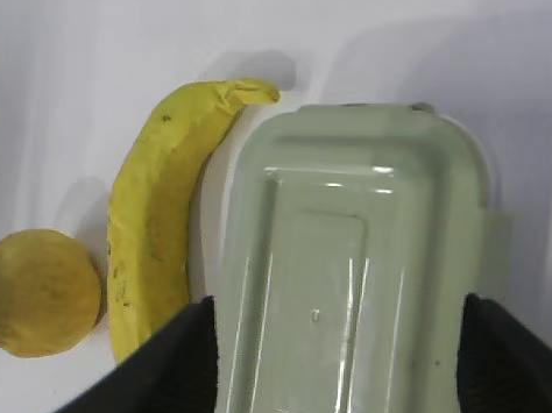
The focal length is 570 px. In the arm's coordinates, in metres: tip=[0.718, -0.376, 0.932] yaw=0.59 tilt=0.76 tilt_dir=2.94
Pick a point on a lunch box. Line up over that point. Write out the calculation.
Lunch box: pixel (349, 240)
Where the gripper would land: (431, 317)
Offset right in the picture ≈ -0.028 m
Offset up in the picture ≈ 0.023 m
Picture right, in the arm's axes = (cos(yaw), sin(yaw)) = (cos(0.59), sin(0.59)) = (0.831, 0.556)
Picture up, in the arm's axes = (-sin(yaw), cos(yaw)) = (-0.556, 0.831)
Move = offset right × picture right + offset up × picture up = -0.028 × (0.831, 0.556) + 0.023 × (-0.556, 0.831) = (-0.036, 0.004) m
Target = tip + move = (0.718, -0.376) + (-0.036, 0.004) = (0.682, -0.372) m
Length of the move = √((-0.036)² + 0.004²) = 0.036 m
Already lined up (within 0.02 m)? 0.036 ≥ 0.02, so no
